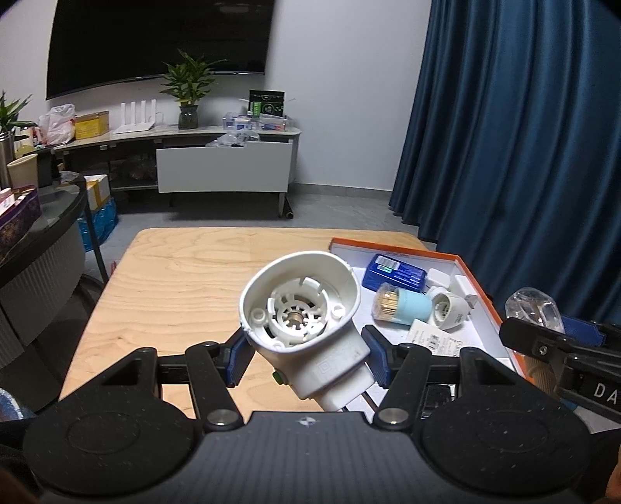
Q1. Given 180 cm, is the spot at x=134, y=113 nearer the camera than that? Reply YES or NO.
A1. YES

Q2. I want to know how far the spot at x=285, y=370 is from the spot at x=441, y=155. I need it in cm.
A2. 145.9 cm

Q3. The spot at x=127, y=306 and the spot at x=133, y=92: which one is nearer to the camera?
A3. the spot at x=127, y=306

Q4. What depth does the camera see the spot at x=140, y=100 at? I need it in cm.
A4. 112.1 cm

